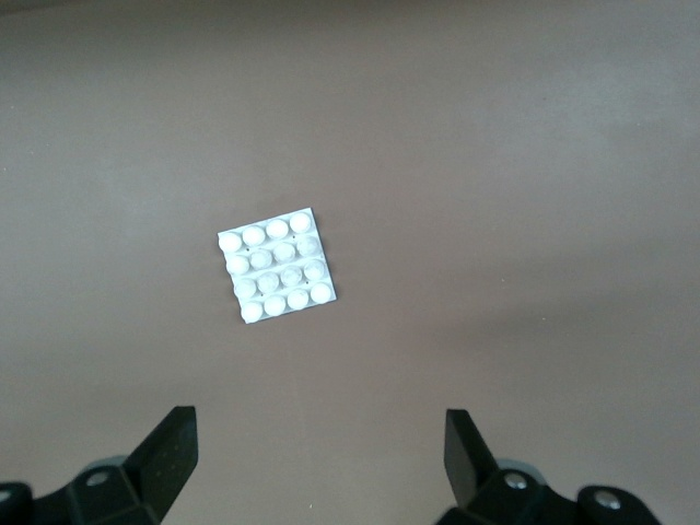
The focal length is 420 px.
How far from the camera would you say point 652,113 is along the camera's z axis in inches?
21.33

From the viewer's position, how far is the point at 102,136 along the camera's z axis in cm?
54.8

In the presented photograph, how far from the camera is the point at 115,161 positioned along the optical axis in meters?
0.552

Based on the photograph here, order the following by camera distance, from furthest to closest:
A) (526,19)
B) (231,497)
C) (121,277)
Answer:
1. (231,497)
2. (121,277)
3. (526,19)

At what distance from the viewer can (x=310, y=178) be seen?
1.824 feet

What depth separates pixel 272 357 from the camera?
23.09 inches

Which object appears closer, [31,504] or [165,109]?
[31,504]

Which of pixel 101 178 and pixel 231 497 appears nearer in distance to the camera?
pixel 101 178

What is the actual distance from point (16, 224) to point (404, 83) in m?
0.547

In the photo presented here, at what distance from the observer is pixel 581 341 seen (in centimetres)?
58.1

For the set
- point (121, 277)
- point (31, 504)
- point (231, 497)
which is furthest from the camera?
point (231, 497)

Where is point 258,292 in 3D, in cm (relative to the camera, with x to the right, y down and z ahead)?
(-12.7, 3.8, 57.1)

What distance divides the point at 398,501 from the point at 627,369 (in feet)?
1.225

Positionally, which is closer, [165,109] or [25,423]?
[165,109]

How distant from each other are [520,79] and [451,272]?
26.4 centimetres

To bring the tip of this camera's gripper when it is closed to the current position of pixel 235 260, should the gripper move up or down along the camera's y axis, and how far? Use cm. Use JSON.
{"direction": "up", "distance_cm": 6.4}

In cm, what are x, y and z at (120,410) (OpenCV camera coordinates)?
(-32.8, 20.8, 59.4)

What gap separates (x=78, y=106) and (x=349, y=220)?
1.249 feet

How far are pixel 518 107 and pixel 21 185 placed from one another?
2.170ft

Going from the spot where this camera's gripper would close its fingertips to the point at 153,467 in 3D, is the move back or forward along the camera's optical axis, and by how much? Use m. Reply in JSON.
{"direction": "back", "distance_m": 0.047}

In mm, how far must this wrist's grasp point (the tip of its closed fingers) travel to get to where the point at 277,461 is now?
501

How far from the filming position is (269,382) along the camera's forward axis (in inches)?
23.24

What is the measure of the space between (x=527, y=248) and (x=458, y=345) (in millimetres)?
160

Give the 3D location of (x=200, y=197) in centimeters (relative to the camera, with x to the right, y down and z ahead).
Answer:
(-20.1, -8.8, 55.9)

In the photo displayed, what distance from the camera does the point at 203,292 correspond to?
0.576 meters

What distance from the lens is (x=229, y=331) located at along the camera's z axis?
0.582 metres

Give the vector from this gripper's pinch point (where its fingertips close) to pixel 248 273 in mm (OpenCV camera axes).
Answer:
(-128, -47, 402)
